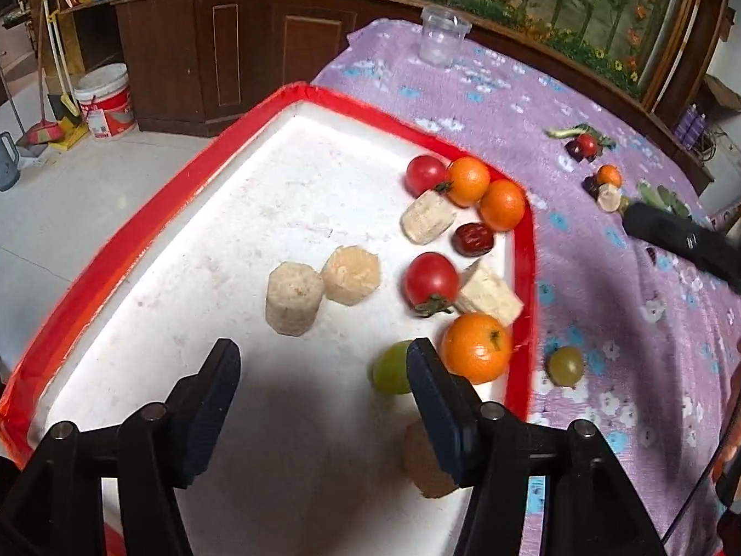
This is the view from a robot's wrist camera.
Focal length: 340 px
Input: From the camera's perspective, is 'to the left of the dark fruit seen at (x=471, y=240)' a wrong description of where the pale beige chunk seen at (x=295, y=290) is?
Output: No
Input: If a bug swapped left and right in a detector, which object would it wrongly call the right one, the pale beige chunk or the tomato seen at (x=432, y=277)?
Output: The pale beige chunk
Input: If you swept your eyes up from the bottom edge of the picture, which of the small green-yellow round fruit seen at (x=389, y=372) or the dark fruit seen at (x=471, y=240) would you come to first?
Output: The small green-yellow round fruit
